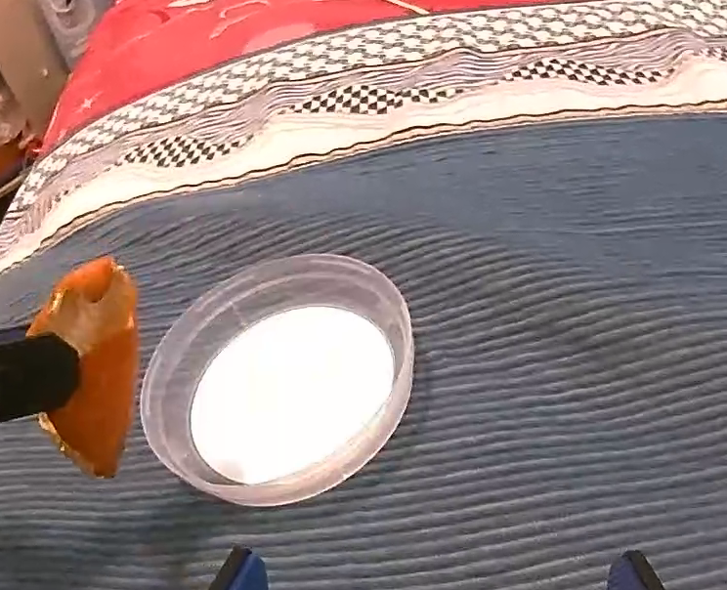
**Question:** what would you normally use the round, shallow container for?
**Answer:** holding food or small items

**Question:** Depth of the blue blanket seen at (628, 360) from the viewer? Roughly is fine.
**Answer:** 7 inches

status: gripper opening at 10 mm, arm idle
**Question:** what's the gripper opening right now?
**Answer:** the gripper opening is at 10 mm.

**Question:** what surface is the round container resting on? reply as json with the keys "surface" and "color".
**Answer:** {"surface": "ribbed fabric", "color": "blue-grey"}

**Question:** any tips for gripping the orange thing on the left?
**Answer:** hold it gently, don't squash it

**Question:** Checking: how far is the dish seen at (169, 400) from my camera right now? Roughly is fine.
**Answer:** 8 inches

